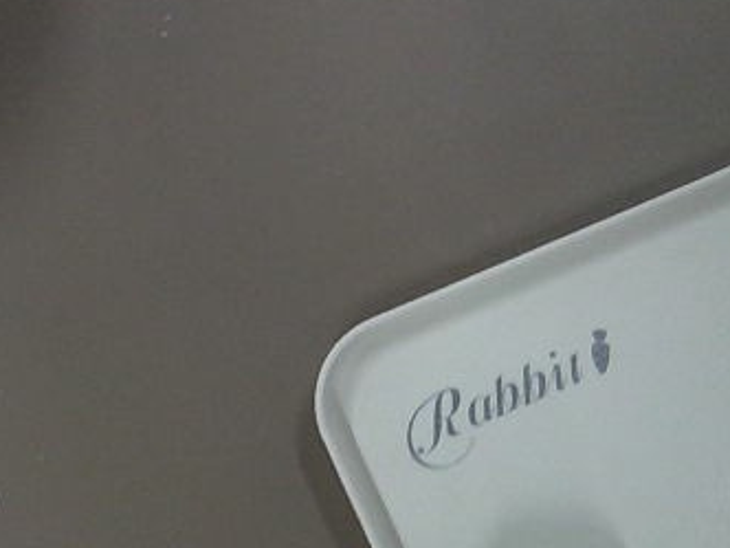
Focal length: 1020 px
Measured from the camera, the spot at (676, 487) is 396 mm away.
The spot at (379, 108) appears at a camera distance of 418 mm.
Looking through the camera, the spot at (82, 124) is about 404 mm away.
From the lens, the spot at (421, 498) is about 385 mm away.
Looking through the camera, the spot at (482, 403) is about 395 mm away.
The straight-line distance between the spot at (302, 483) and the spot at (676, 487) is 140 mm.
The depth of the spot at (302, 483) is 383 mm.
The spot at (29, 168) has a depth from the camera of 398 mm.
